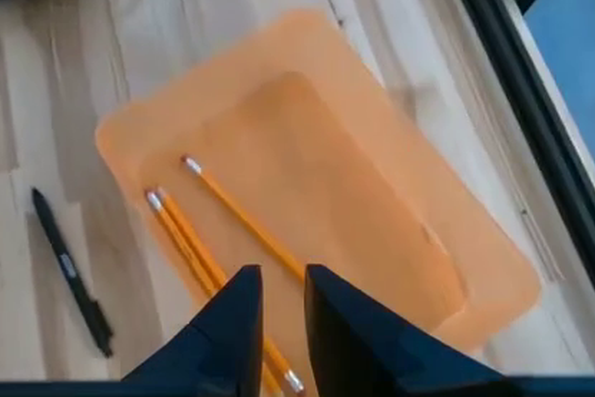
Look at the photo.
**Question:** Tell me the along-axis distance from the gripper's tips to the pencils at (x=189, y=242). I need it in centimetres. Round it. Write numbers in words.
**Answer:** twenty-two centimetres

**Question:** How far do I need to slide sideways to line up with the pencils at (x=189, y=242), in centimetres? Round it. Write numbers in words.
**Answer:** five centimetres to the left

